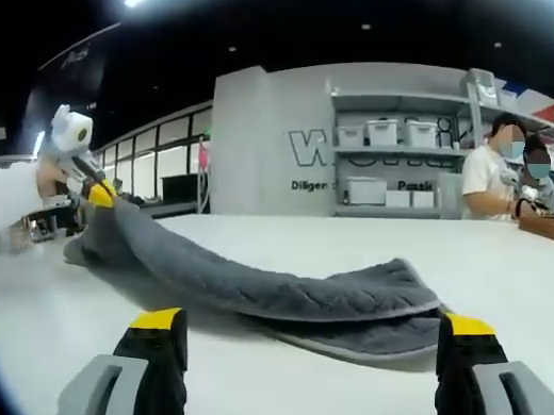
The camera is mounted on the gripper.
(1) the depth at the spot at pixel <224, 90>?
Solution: approx. 9.6 feet
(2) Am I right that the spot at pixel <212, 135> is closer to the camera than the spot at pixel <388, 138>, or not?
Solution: no
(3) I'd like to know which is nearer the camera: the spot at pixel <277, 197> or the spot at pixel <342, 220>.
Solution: the spot at pixel <342, 220>
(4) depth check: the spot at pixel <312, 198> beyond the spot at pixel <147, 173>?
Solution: no
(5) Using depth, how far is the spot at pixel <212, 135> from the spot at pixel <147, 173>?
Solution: approx. 8.8 feet
